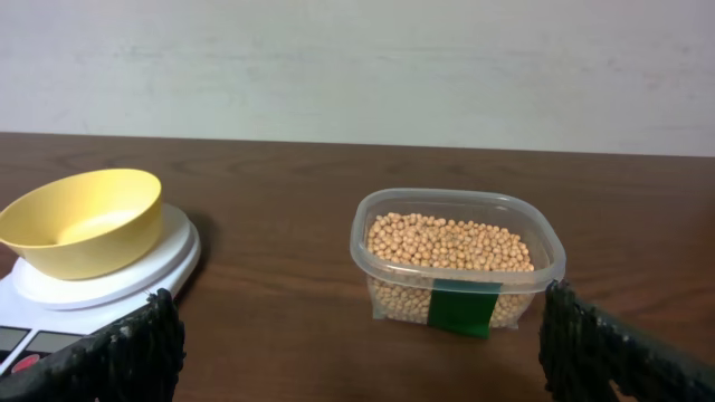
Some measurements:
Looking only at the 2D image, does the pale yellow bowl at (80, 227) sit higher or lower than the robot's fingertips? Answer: higher
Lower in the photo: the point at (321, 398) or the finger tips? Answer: the point at (321, 398)
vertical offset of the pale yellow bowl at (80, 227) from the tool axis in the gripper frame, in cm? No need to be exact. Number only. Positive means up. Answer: -9
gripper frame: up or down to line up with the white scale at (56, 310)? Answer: down
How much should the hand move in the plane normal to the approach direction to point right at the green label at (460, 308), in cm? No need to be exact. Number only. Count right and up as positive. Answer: 8, -12
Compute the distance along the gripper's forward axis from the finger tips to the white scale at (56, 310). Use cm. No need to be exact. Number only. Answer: 15
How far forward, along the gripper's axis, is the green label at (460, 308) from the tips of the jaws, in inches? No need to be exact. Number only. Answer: 6
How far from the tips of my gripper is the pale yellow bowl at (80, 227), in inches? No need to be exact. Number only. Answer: 14
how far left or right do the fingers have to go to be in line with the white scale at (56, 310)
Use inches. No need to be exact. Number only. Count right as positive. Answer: -9
